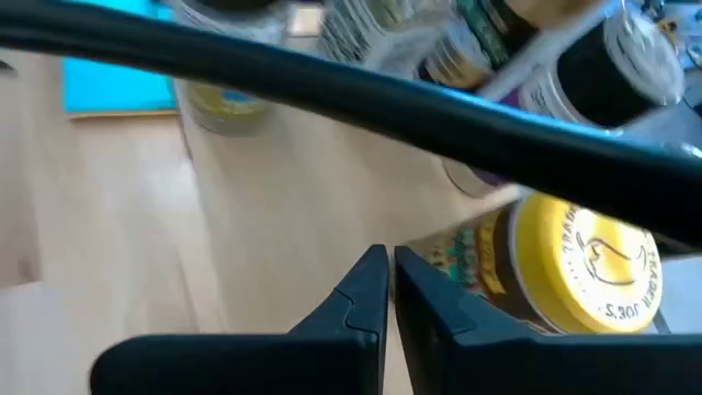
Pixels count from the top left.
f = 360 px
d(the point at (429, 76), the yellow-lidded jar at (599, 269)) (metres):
0.153
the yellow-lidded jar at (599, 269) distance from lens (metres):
0.098
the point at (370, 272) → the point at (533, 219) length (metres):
0.052
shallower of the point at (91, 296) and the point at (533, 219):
point at (533, 219)
